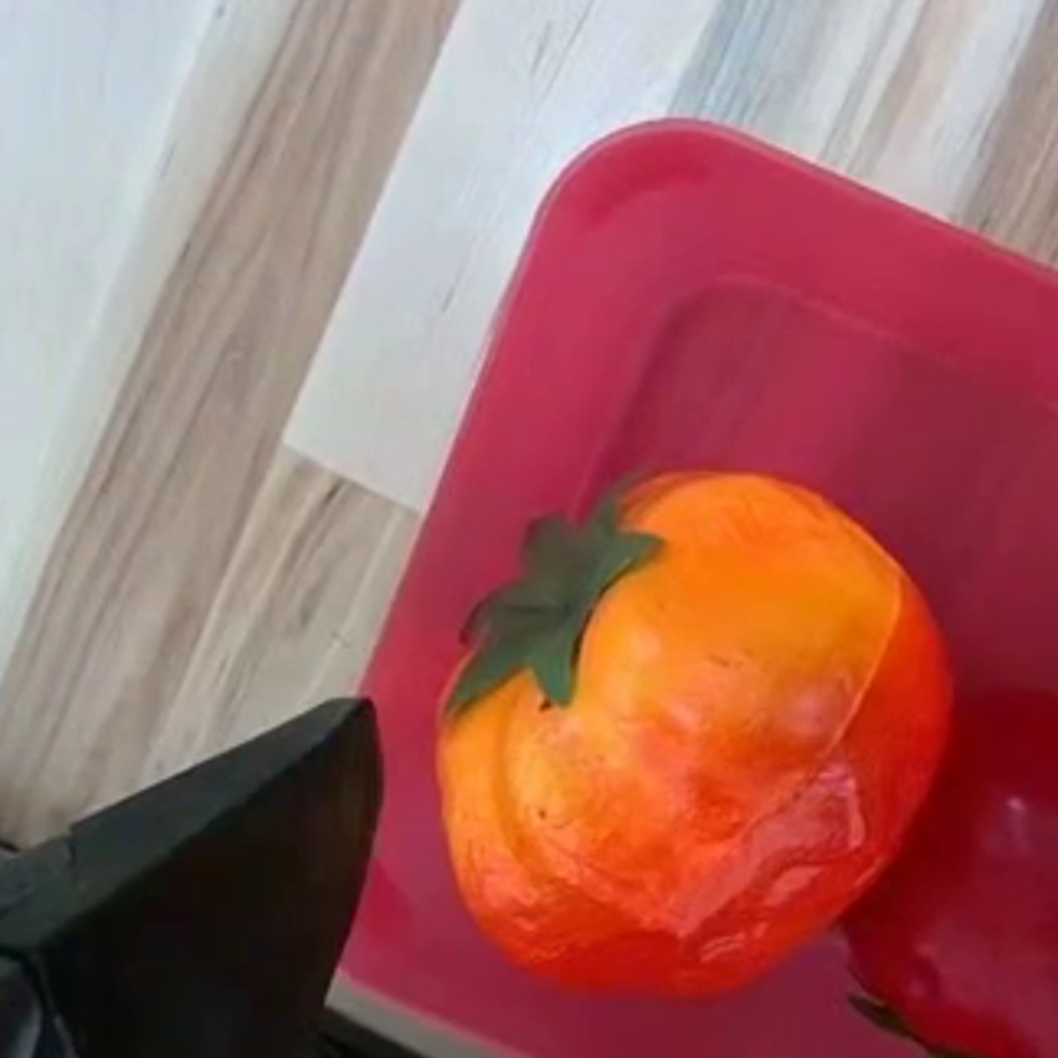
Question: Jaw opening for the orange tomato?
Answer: 4.7 cm

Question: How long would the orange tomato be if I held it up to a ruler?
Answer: 7.3 cm end to end.

